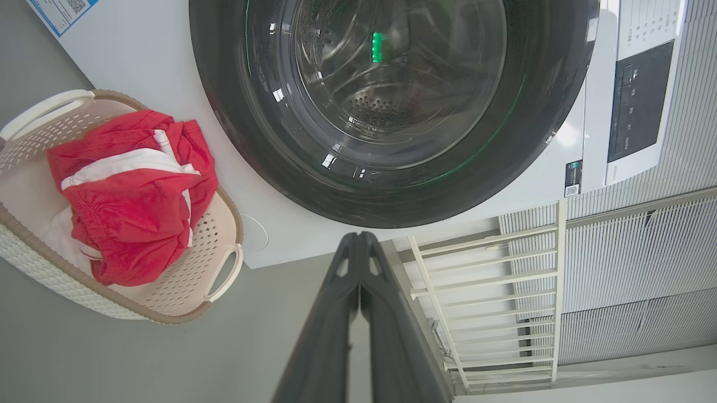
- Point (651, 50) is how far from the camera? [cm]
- The depth is 32.9 cm.
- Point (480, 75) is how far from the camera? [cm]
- The depth is 35.9 cm.
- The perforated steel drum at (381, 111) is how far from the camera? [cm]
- The depth is 42.7 cm.
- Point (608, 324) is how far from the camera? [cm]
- The depth is 170.4 cm.
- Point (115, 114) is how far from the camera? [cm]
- The depth is 34.7 cm.
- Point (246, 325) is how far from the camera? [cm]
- The depth is 60.9 cm.
